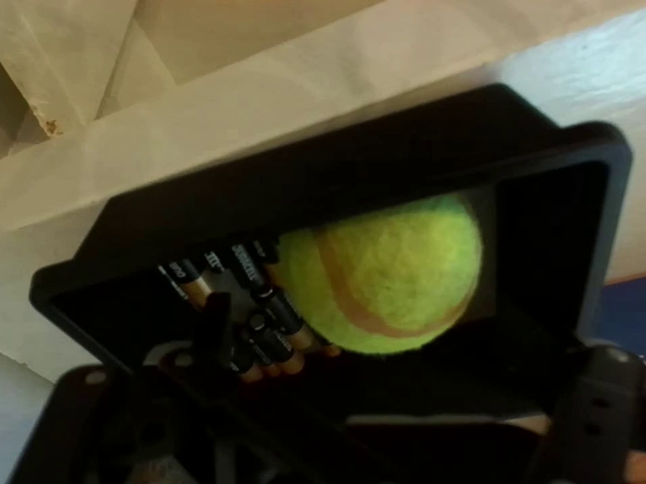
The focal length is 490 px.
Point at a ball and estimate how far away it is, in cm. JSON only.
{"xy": [379, 269], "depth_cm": 13.3}
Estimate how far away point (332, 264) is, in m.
0.139
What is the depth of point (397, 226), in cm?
12.9
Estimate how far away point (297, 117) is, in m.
0.153
